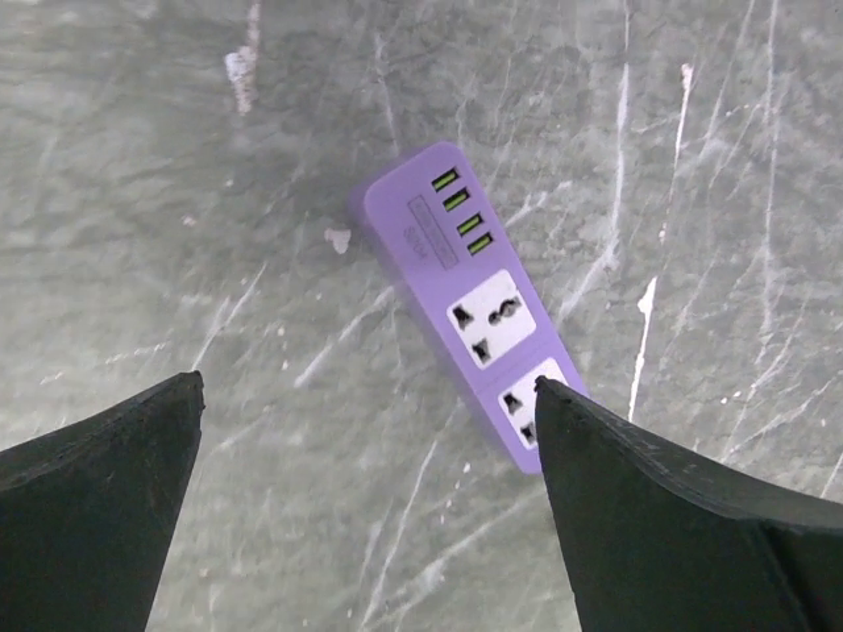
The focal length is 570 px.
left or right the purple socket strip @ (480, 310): right
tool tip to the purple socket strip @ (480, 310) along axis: 8.1 centimetres
